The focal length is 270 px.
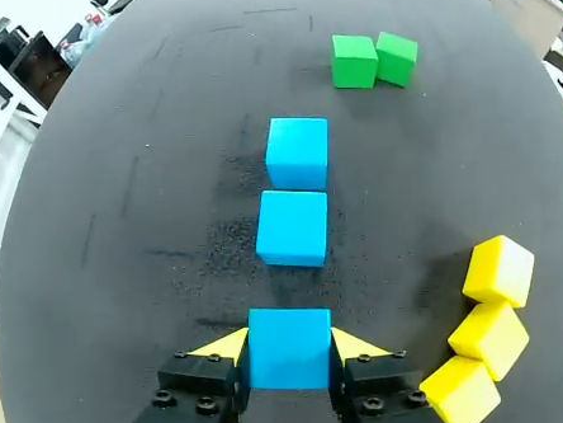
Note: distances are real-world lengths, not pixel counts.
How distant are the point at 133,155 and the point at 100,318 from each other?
0.403 feet

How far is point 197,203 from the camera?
0.530 feet

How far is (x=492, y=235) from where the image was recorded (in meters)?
0.134

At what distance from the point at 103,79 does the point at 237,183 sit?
245mm

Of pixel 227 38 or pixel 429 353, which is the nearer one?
pixel 429 353

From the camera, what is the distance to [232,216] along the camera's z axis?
15.6 cm

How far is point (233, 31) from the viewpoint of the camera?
231 millimetres

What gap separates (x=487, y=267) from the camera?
10.7cm

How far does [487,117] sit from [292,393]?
0.250 meters

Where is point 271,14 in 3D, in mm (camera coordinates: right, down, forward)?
(-12, -218, 237)

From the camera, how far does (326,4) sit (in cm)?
23.9

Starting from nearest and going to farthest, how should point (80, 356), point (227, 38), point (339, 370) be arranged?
1. point (339, 370)
2. point (80, 356)
3. point (227, 38)

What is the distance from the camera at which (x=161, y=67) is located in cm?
22.2

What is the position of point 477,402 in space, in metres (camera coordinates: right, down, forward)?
(0.093, 0.088, 0.076)

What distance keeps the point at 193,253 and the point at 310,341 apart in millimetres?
90

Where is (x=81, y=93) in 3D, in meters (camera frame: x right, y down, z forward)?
(-0.245, -0.150, 0.237)

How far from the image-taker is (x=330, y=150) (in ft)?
0.543

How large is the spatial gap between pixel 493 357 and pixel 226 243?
158 mm

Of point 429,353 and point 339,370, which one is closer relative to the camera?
point 339,370

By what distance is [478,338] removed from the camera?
0.091m

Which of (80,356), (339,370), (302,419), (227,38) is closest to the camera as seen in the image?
(339,370)

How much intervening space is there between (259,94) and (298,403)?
0.673ft

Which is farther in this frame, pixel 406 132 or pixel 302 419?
pixel 406 132
